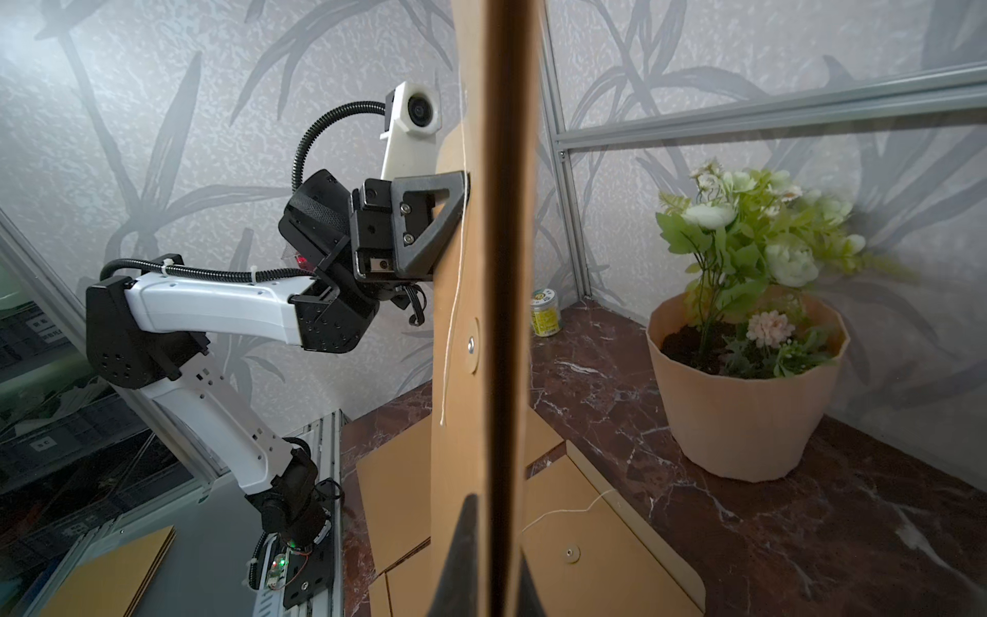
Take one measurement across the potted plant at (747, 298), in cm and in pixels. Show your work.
Physical span: about 35.3 cm
Edges: (708, 470), (776, 172)
Apparent span = sqrt((776 - 708)^2 + (470 - 172)^2) = 306 px
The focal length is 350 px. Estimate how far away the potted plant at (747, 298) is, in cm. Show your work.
Distance = focal length * physical span / apparent span = 350 * 35.3 / 306 = 40.4 cm
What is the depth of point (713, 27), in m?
0.475
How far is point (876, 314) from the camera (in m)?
0.435
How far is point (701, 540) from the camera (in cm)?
41.5
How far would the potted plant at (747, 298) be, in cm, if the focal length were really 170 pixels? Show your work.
Distance = focal length * physical span / apparent span = 170 * 35.3 / 306 = 19.6 cm
